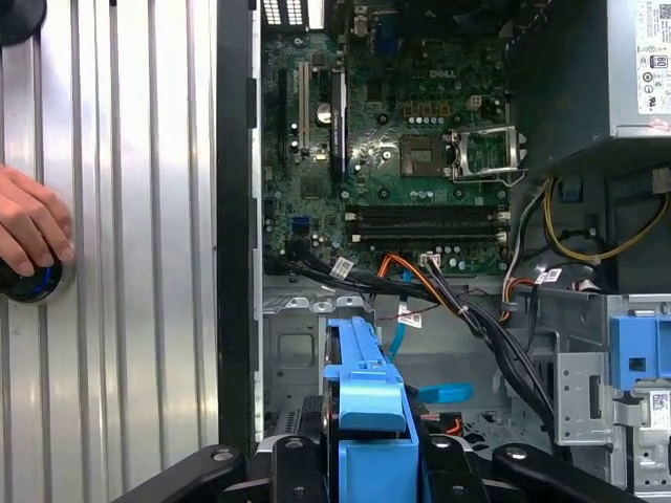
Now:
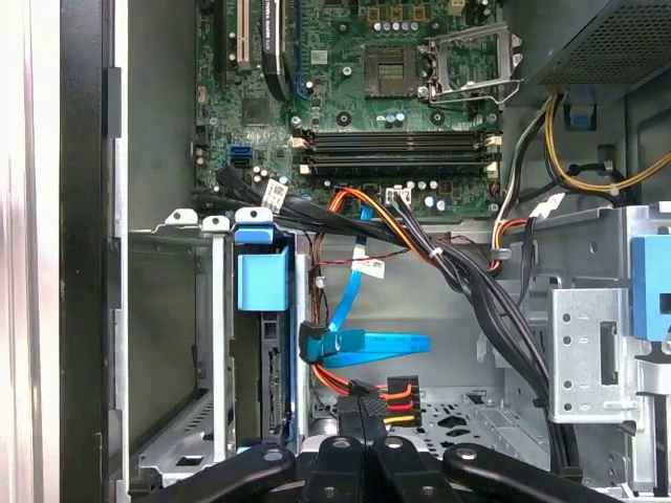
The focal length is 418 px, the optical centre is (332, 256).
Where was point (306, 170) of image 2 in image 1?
[357, 239]
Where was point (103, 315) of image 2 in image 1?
[249, 378]
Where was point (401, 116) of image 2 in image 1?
[430, 193]
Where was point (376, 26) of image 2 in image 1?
[411, 120]
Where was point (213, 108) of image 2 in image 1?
[277, 183]
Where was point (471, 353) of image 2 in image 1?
[486, 383]
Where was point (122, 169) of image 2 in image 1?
[258, 271]
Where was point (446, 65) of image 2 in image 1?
[466, 152]
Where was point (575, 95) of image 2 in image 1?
[567, 177]
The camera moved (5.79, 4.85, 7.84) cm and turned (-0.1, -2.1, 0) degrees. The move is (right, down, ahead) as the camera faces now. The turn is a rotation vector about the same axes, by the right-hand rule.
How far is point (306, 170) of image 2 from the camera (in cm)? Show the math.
Match in image 1: (357, 239)
Lens distortion: small
With the camera's turn undone = (357, 239) rotated by (0.1, 2.1, 0) degrees = (372, 238)
Disparity in y = 238 - 170 = 68 px
Pixels from centre = 238 - 256 = -18 px
Depth = (focal length * move down - pixels from centre * move ahead) / disparity = (418 * 4.85 - (-18) * 7.84) / 68 = (2027.3 - (-141.12)) / 68 = 2168.42 / 68 = 31.9 cm
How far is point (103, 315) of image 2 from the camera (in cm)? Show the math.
Match in image 1: (249, 378)
Lens distortion: small
With the camera's turn undone = (249, 378) rotated by (0.1, 2.1, 0) degrees = (265, 376)
Disparity in x = 265 - 103 = 162 px
Pixels from centre = 265 - 332 = -67 px
Depth = (focal length * move right - pixels from centre * move ahead) / disparity = (418 * 5.79 - (-67) * 7.84) / 162 = (2420.22 - (-525.28)) / 162 = 2945.5 / 162 = 18.2 cm
